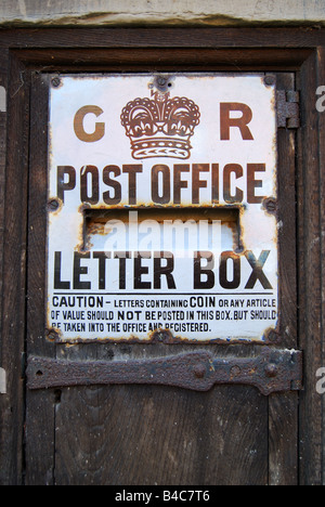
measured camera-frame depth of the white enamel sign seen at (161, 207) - 80.0 cm
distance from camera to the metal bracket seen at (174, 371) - 78.7 cm
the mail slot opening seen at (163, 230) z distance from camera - 80.4 cm
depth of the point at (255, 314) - 79.2 cm
